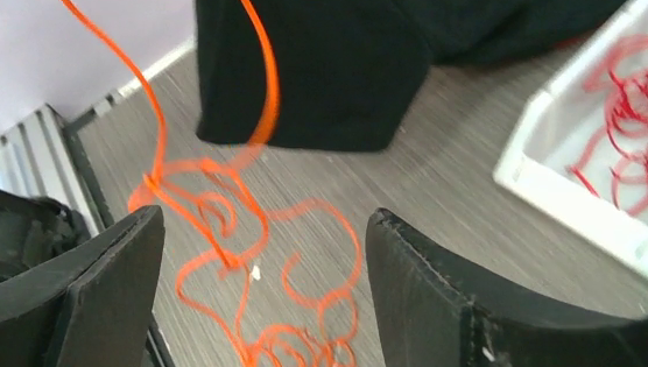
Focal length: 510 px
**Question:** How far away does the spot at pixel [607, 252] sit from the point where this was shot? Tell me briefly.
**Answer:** Around 358 millimetres.

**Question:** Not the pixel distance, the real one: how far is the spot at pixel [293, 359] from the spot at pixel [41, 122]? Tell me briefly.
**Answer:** Roughly 482 millimetres in a straight line.

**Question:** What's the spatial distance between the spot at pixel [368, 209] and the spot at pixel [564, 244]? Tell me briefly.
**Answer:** roughly 151 millimetres

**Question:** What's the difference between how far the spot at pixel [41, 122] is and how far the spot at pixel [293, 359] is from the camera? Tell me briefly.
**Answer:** by 239 millimetres

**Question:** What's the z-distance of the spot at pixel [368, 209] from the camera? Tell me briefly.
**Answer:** The depth is 449 millimetres.

